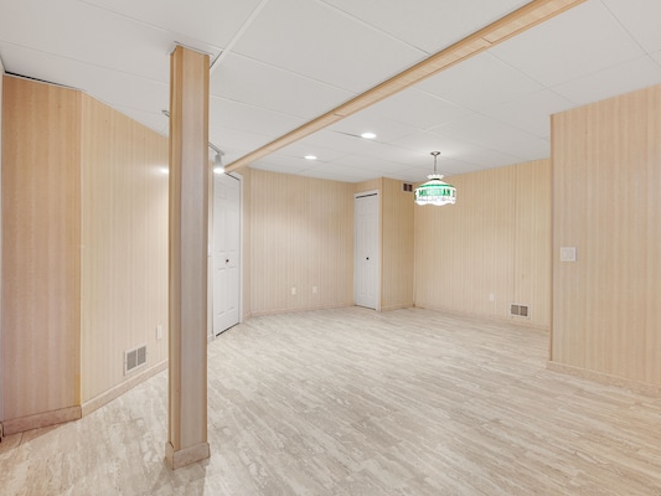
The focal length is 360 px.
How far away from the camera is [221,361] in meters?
4.19

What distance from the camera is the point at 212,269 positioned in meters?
5.19

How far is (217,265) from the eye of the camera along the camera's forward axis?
5.34m

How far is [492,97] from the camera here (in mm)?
3134

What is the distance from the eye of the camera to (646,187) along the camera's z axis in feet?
9.95

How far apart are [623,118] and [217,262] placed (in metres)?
5.11

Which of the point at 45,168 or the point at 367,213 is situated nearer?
the point at 45,168

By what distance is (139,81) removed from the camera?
114 inches

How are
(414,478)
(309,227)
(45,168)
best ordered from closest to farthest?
1. (414,478)
2. (45,168)
3. (309,227)

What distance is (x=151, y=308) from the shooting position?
382cm

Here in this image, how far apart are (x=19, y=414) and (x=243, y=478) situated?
185cm

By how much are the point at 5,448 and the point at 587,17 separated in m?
4.59

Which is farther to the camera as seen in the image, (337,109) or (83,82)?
(337,109)

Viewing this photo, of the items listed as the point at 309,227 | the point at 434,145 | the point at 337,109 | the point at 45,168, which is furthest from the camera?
the point at 309,227

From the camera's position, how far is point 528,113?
3530 millimetres

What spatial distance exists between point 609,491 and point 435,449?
0.95 m

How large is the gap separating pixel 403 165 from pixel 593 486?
16.4 feet

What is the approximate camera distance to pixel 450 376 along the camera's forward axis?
11.8ft

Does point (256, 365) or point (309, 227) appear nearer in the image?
point (256, 365)

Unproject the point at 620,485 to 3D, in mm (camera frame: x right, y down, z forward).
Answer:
(1629, 1331, 1894)

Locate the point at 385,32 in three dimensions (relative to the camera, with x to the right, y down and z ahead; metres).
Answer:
(0.35, -1.36, 2.22)

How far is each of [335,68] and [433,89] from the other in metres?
0.92

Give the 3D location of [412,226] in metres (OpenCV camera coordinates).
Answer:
(1.82, -0.48, 7.72)
